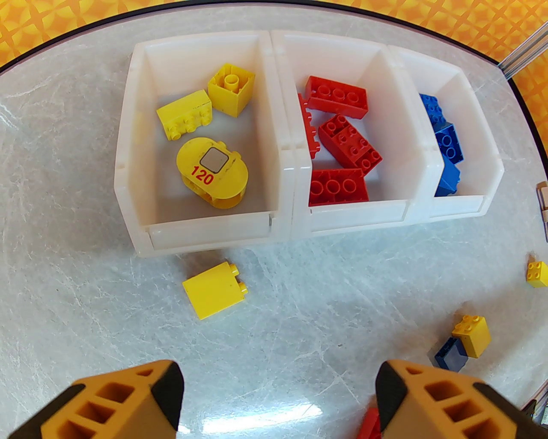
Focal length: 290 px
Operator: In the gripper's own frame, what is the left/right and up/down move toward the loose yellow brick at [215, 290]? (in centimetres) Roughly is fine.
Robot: The gripper should go 3 centimetres left and 5 centimetres down.
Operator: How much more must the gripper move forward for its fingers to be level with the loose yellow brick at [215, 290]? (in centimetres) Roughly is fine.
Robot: Close to 11 centimetres.
